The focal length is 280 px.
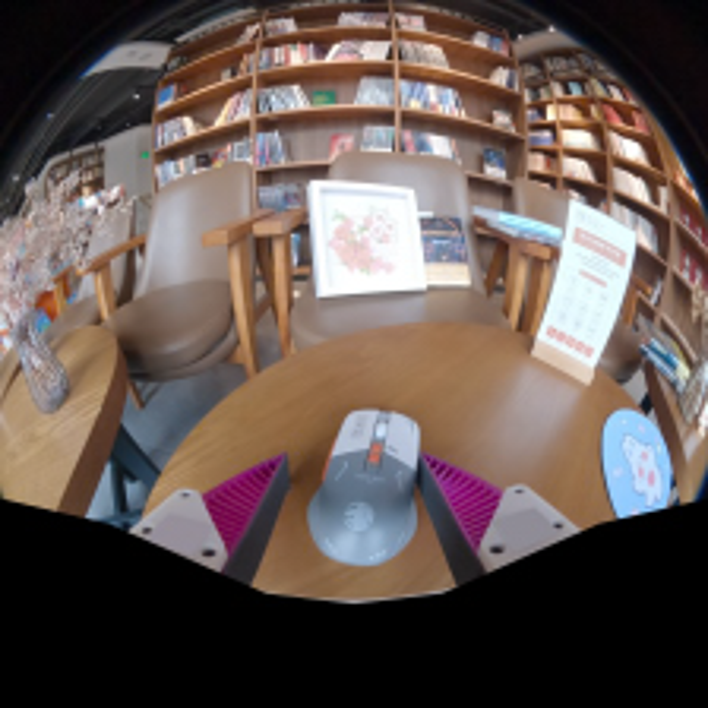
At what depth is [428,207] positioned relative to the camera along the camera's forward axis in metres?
0.741

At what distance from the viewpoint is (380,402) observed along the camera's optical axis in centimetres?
25.6

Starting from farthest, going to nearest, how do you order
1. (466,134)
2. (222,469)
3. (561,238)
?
1. (466,134)
2. (561,238)
3. (222,469)

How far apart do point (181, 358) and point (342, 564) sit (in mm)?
542

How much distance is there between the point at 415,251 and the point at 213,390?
2.931 ft

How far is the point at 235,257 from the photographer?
1.840 ft

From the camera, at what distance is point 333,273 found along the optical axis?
2.040 ft

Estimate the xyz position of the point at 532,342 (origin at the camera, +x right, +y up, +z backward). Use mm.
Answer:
(258, 14, -341)

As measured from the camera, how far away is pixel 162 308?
639 millimetres

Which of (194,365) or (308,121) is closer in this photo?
(194,365)

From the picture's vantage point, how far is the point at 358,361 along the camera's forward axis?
0.305 metres

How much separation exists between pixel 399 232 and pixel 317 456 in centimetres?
61.6

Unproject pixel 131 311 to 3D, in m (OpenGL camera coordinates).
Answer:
(-0.684, 0.127, -0.630)

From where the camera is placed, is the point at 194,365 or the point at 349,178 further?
the point at 349,178

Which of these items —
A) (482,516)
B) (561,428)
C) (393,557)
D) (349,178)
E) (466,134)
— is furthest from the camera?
(466,134)

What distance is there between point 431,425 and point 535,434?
0.360 feet

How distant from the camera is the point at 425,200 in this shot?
0.737 metres

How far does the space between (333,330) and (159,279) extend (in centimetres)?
75.0

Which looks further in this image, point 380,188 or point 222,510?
point 380,188

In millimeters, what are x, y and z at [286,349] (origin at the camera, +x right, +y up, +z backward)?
(-176, 10, -703)

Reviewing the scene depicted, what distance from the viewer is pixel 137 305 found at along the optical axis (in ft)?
2.182

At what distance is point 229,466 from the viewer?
194 millimetres

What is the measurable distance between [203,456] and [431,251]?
0.714m
